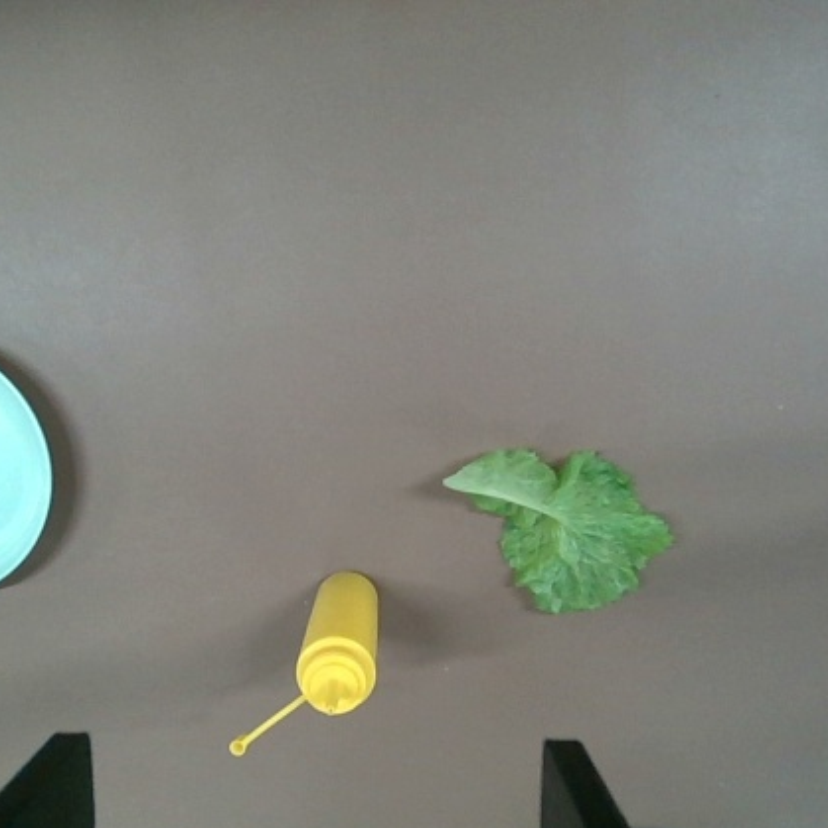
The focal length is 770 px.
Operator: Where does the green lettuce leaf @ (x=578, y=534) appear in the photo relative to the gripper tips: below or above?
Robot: above
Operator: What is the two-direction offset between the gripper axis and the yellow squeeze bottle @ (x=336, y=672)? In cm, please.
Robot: left 0.8 cm, down 8.4 cm
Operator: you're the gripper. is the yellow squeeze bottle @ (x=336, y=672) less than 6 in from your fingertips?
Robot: no
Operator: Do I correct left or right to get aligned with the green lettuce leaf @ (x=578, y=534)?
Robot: right
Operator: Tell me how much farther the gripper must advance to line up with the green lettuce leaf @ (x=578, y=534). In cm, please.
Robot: approximately 38.9 cm
